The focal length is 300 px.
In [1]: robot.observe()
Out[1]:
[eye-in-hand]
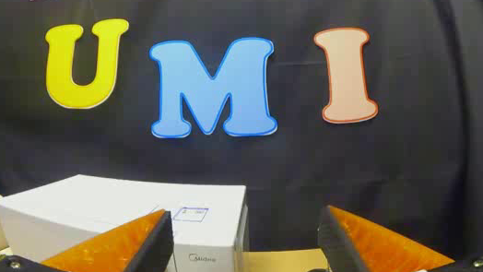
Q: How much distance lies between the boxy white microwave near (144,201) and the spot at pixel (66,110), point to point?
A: 54.5 centimetres
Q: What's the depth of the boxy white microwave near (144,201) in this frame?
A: 50.3 centimetres
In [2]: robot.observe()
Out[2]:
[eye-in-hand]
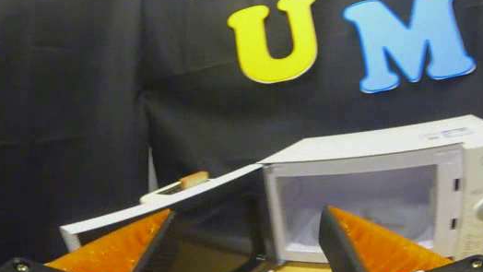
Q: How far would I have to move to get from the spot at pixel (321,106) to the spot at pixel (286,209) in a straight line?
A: 45.3 centimetres
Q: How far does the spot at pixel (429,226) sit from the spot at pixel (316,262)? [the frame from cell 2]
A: 22.8 centimetres
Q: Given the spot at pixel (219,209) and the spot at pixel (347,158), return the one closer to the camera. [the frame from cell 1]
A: the spot at pixel (219,209)
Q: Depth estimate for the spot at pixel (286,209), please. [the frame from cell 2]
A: 54.7 centimetres
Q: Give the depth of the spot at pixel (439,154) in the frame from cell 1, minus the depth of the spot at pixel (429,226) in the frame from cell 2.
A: 21.6 centimetres
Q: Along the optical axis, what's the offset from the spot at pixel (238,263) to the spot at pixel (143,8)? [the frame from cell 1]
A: 39.9 centimetres
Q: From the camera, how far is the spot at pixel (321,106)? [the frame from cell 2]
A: 88.3 centimetres
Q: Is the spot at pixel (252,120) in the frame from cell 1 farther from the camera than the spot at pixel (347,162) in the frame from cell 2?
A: yes
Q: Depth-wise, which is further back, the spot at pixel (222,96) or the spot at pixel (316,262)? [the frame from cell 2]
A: the spot at pixel (222,96)
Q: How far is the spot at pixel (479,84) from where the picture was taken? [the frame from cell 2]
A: 61.7 centimetres
